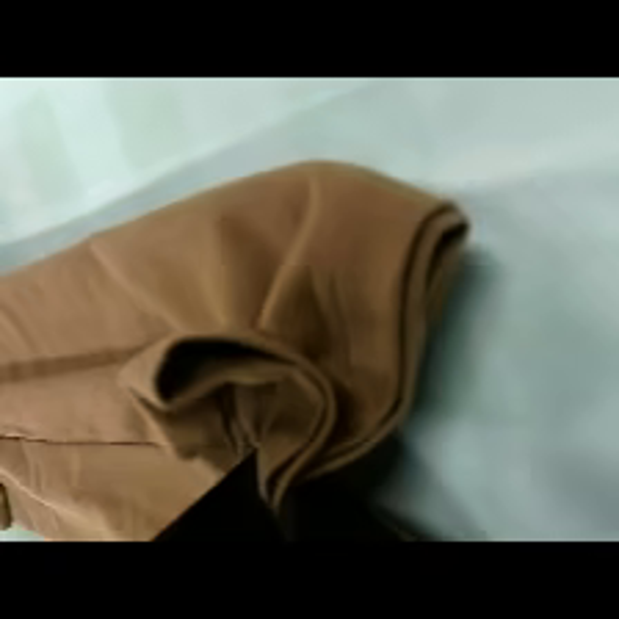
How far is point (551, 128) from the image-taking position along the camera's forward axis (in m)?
0.11

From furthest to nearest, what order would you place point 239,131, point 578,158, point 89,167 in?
1. point 89,167
2. point 239,131
3. point 578,158

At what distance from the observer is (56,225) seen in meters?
0.27

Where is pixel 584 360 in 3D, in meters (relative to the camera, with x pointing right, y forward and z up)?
(0.060, 0.120, -0.003)

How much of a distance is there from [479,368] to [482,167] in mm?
44

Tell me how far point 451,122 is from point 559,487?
7.9 centimetres

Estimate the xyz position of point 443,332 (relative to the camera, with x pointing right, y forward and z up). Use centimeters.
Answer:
(3.9, 14.1, 0.2)

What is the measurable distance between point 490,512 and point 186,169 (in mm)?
124

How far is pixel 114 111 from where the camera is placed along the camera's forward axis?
0.661 ft

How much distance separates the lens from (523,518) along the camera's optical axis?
0.14 metres

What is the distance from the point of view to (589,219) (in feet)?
0.36

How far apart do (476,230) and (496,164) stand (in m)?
0.01

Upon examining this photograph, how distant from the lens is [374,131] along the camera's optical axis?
0.13 m

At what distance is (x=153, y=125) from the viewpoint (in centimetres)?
18.9

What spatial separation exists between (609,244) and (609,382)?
0.03 metres

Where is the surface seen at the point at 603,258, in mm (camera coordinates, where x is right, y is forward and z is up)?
(58, 110, 15)

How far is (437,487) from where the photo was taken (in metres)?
0.16

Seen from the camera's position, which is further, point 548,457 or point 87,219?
point 87,219

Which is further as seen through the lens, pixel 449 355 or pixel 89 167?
pixel 89 167

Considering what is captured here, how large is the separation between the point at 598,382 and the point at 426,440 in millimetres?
46

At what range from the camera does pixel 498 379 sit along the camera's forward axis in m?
0.14

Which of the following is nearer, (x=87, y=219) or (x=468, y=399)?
(x=468, y=399)

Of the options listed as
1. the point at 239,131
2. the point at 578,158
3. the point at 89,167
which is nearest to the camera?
the point at 578,158
